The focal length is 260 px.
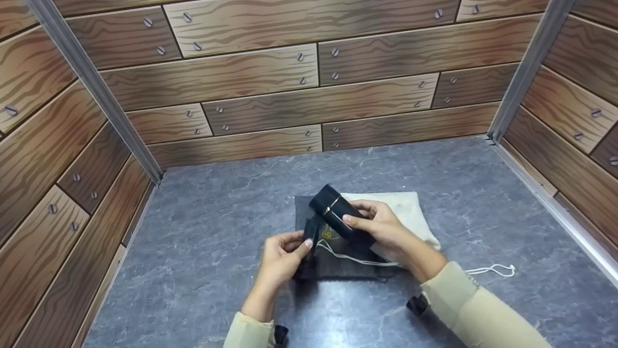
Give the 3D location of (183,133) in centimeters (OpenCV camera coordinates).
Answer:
(-37.1, -11.3, 84.3)

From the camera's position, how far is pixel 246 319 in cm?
42.4

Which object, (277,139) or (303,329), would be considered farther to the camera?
(277,139)

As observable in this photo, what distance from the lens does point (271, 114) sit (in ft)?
2.688

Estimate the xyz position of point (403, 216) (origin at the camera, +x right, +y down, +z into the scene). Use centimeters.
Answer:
(25.4, 11.6, 63.7)

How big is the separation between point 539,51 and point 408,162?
17.51 inches

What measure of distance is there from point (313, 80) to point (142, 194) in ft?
2.177

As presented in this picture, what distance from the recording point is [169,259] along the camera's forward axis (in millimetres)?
674

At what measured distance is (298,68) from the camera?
72.5 centimetres

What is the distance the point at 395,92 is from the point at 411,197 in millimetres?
328

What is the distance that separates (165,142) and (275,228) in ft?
1.597

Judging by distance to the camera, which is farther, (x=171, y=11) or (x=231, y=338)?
(x=171, y=11)

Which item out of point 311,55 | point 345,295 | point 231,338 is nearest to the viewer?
point 231,338

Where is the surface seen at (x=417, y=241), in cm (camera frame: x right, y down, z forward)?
(21.3, 13.2, 47.1)

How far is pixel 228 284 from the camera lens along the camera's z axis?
2.011 feet

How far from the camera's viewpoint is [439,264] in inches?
17.89

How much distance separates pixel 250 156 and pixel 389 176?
46.8cm

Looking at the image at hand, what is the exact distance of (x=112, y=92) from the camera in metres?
0.730

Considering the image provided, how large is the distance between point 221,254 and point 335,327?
32.1 centimetres

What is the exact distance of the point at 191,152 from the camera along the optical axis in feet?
2.952

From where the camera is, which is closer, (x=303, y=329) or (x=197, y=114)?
(x=303, y=329)

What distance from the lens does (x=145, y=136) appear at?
2.801 ft

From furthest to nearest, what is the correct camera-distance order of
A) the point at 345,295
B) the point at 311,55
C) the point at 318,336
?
the point at 311,55
the point at 345,295
the point at 318,336
